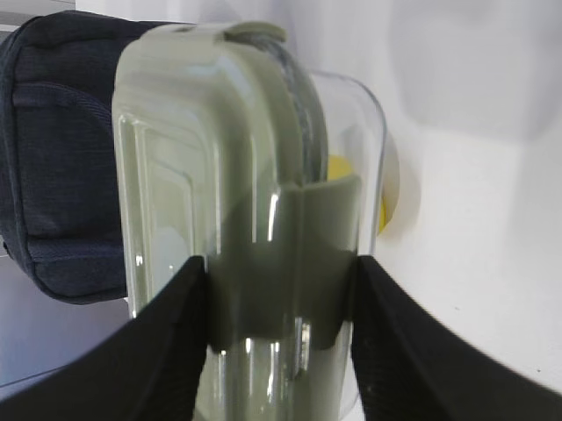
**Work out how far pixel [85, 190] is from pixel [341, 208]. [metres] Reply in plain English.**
The distance separating pixel [85, 190] and pixel [341, 208] is roughly 0.257 metres.

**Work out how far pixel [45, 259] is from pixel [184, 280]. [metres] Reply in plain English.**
The distance separating pixel [45, 259] and pixel [184, 280] is roughly 0.244 metres.

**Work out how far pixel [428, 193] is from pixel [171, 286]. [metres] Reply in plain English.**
The distance separating pixel [428, 193] and pixel [171, 286] is roughly 0.198 metres.

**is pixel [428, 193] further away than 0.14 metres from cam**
Yes

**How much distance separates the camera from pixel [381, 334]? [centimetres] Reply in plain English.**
The estimated depth of pixel [381, 334] from the camera is 8.6 centimetres.

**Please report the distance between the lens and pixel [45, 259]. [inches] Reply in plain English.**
Pixel [45, 259] has a depth from the camera of 11.8 inches.

